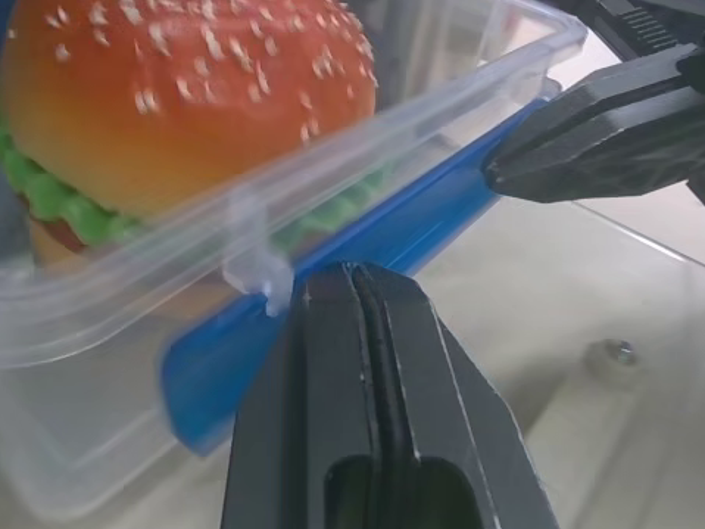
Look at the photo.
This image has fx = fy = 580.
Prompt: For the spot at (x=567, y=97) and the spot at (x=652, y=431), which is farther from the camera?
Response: The spot at (x=652, y=431).

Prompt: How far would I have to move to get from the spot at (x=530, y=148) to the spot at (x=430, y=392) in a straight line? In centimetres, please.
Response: About 10 cm.

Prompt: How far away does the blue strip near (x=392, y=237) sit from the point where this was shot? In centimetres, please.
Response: About 13 cm.

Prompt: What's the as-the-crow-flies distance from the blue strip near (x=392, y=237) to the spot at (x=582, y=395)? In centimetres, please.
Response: About 11 cm.

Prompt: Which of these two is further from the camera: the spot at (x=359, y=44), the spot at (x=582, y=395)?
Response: The spot at (x=582, y=395).

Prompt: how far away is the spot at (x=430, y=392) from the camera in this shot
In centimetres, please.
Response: About 7 cm.

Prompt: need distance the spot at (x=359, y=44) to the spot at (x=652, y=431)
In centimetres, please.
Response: About 15 cm.

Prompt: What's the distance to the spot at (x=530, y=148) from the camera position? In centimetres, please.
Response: About 15 cm.

